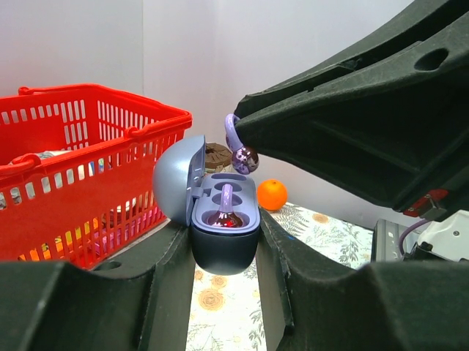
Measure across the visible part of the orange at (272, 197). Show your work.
Physical size ≈ 7.5 cm
Edges: (272, 179), (272, 210)
Apparent size = 210 - 179 = 31 px
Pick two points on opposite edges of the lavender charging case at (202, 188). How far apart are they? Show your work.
Physical size ≈ 5.5 cm
Edges: (172, 144), (251, 261)
Apparent size = √((251 - 172)² + (261 - 144)²) = 141 px
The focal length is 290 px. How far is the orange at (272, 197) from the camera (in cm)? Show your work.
Depth = focal length · physical size / apparent size = 290 · 7.5 / 31 = 70.2 cm
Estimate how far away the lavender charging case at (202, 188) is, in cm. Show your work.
Depth = focal length · physical size / apparent size = 290 · 5.5 / 141 = 11.3 cm
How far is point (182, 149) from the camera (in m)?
0.111
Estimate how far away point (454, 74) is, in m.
0.088
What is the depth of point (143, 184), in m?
0.508
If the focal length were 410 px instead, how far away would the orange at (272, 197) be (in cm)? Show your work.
Depth = focal length · physical size / apparent size = 410 · 7.5 / 31 = 99.2 cm
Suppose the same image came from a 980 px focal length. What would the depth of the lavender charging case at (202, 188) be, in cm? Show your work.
Depth = focal length · physical size / apparent size = 980 · 5.5 / 141 = 38.2 cm
